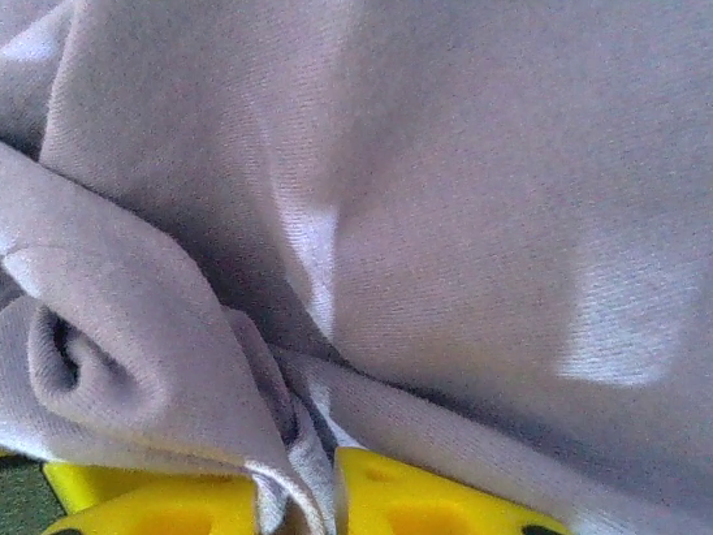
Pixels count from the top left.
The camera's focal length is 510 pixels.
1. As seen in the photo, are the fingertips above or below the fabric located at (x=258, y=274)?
Below.
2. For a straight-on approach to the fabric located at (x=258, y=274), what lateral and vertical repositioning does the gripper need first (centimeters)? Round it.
1 cm left and 3 cm up.
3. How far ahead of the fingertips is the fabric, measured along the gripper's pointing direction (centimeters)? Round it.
2 cm.
